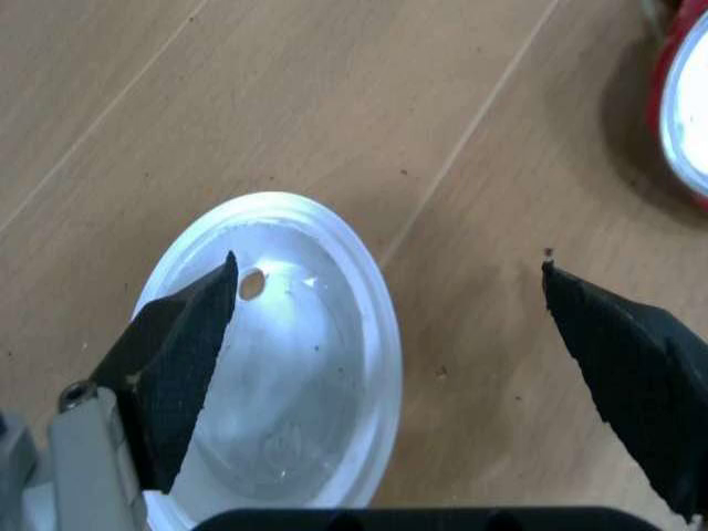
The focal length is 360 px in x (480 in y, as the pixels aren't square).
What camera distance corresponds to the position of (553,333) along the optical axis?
0.457ft

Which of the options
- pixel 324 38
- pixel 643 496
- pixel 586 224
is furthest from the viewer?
pixel 324 38

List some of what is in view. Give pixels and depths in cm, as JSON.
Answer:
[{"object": "disc", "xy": [281, 366], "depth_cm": 14.4}]

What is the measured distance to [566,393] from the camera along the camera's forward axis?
134 millimetres

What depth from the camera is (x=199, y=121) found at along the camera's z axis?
0.581 feet

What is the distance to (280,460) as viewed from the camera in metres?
0.138

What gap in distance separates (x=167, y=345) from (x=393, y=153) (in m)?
0.116

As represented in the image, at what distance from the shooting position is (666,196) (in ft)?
0.487

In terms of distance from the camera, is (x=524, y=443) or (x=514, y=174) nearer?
(x=524, y=443)

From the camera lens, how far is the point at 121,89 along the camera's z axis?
0.187m

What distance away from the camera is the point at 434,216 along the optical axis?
15.5cm

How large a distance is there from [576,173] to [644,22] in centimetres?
7.3

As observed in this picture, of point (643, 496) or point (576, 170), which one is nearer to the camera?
point (643, 496)

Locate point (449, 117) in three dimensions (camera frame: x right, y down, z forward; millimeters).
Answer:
(46, -53, 166)

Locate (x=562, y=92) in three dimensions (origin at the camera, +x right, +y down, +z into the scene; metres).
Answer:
(0.098, -0.062, 0.164)

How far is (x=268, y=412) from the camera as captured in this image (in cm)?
14.1

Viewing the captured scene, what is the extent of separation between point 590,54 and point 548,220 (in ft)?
0.230

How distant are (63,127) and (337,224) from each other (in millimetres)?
154
